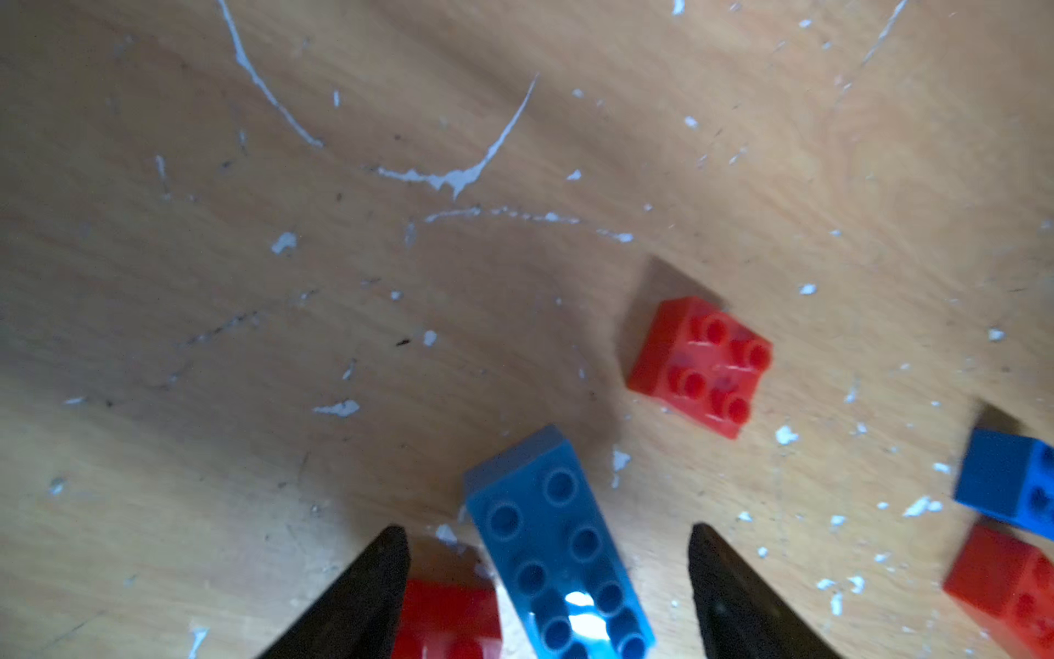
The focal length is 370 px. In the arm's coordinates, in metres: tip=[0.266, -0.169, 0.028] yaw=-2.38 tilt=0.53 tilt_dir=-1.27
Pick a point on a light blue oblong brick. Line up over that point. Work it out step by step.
Light blue oblong brick: at (555, 548)
Spot straight below the gripper: (538, 540)
Error right in the picture: about 0.005 m
Error up in the picture: about -0.003 m
Picture right, in the arm's axes = (cos(yaw), sin(yaw)) = (cos(-2.38), sin(-2.38)) = (-0.724, -0.690)
Picture up, in the arm's axes = (-sin(yaw), cos(yaw)) = (0.690, -0.724)
Move = error right * picture right + error up * picture up = 0.005 * (-0.724, -0.690) + (-0.003) * (0.690, -0.724) = (-0.006, -0.001) m
Target = tip + move = (0.266, -0.169) + (-0.006, -0.001) = (0.260, -0.170) m
Length of the move = sqrt((-0.006)^2 + (-0.001)^2) = 0.006 m
Already lined up (within 0.02 m)? 0.006 < 0.02, so yes
